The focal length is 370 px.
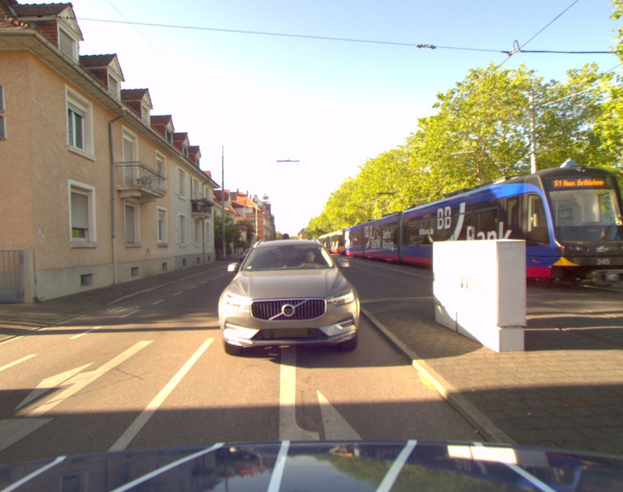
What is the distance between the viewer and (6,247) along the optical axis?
1003 cm

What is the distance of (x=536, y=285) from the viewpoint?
12.8m

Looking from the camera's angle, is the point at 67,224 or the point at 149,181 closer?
the point at 67,224

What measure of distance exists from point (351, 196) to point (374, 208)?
534cm

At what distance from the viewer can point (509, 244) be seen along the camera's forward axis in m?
11.8

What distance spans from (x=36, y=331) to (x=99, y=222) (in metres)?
7.13

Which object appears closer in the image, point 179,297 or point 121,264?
point 179,297

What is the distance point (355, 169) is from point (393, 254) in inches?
2204

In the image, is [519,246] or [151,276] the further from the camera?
[151,276]

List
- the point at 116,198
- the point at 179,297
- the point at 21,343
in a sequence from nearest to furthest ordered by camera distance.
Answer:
the point at 21,343 → the point at 179,297 → the point at 116,198

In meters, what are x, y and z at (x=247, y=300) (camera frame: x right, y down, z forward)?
(-0.79, 0.66, 4.43)

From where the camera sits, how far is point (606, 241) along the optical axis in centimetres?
952

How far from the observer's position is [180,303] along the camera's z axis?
1138cm

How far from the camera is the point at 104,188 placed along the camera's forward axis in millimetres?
14266

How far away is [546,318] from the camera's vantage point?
7419 mm

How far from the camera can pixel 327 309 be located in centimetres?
471

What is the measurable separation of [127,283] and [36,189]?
21.3 feet

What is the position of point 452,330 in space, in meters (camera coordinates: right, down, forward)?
(2.24, 1.37, 6.21)

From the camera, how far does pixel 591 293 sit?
1072 centimetres

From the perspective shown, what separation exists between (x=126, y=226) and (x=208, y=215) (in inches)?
477

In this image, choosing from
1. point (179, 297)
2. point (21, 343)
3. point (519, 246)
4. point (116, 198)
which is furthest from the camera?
point (116, 198)

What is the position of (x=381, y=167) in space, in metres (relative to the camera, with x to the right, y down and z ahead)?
(8.34, -9.60, 46.90)

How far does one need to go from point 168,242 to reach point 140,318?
45.1 feet
